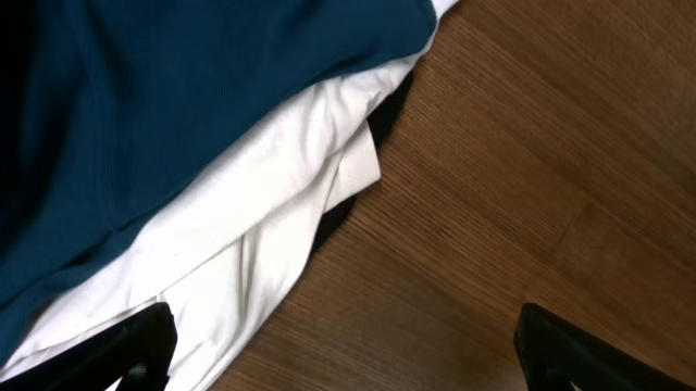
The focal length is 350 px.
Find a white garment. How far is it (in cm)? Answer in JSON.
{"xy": [213, 260], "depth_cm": 16.6}
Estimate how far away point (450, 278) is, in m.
0.216
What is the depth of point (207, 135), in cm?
15.4
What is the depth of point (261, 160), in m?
0.162
